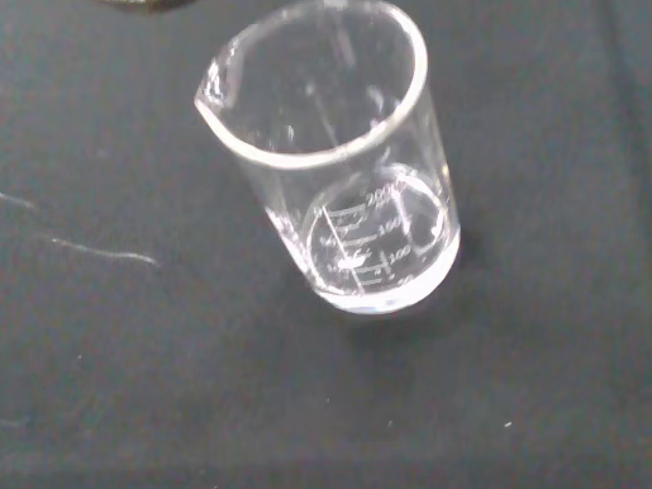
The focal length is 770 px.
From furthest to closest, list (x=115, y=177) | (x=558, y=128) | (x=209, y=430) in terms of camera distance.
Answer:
(x=115, y=177)
(x=558, y=128)
(x=209, y=430)

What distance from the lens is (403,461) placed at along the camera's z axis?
26.1 centimetres

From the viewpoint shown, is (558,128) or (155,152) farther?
(155,152)

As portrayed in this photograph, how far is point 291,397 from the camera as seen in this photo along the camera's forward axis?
285mm

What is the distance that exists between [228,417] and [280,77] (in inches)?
4.92

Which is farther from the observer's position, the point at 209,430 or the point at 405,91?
the point at 209,430

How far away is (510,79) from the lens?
0.34 m

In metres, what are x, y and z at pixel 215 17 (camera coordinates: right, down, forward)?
(-0.059, -0.123, 0.423)

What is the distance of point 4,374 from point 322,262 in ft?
0.49

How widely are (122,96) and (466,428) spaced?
0.25 m

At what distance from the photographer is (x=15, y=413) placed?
0.32 metres

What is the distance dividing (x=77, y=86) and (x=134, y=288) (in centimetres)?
14.4

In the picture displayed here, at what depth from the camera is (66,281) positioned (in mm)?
347

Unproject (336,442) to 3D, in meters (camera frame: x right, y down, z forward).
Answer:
(0.004, 0.070, 0.271)

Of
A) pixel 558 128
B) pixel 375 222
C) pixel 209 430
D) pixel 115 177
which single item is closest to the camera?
pixel 375 222

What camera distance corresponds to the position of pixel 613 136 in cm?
31.1

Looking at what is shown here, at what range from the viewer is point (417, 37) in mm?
246

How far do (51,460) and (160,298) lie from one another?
74mm

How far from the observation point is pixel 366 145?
230 mm

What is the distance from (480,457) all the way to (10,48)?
0.36m

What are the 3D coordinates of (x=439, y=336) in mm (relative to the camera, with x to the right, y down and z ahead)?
(42, 34, 282)

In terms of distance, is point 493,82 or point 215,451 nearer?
point 215,451

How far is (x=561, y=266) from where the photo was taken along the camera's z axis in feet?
0.93
